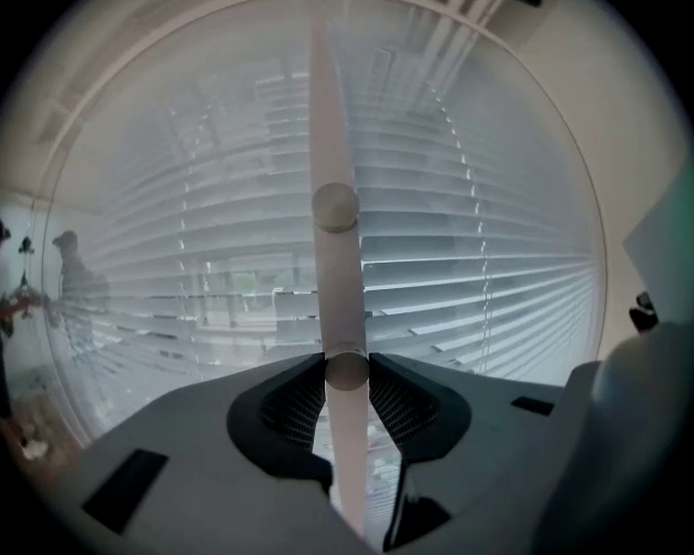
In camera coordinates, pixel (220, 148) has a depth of 11 cm.
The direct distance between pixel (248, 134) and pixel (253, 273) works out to 14 cm.
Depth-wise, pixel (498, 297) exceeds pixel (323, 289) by 6 cm.
